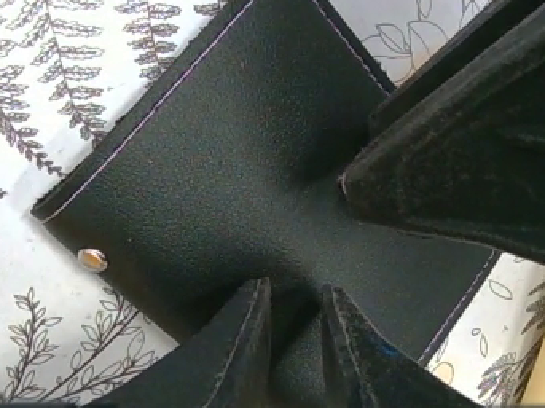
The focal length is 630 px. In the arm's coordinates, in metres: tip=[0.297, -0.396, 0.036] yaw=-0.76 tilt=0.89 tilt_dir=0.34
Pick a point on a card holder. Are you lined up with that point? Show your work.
Card holder: pixel (209, 192)
Spot straight below the gripper: (288, 295)
Error right in the picture: about -0.020 m
Error up in the picture: about 0.025 m
Picture right, in the arm's axes = (cos(yaw), sin(yaw)) = (cos(-0.76), sin(-0.76)) = (0.725, -0.689)
Picture up, in the arm's axes = (-sin(yaw), cos(yaw)) = (0.689, 0.725)
Move = error right * picture right + error up * picture up = -0.020 * (0.725, -0.689) + 0.025 * (0.689, 0.725) = (0.003, 0.032) m
Goal = tip + move = (0.297, -0.396) + (0.003, 0.032) = (0.300, -0.364) m
Length of the move = sqrt(0.003^2 + 0.032^2) = 0.032 m
Lined up (within 0.02 m)? 0.032 >= 0.02, so no
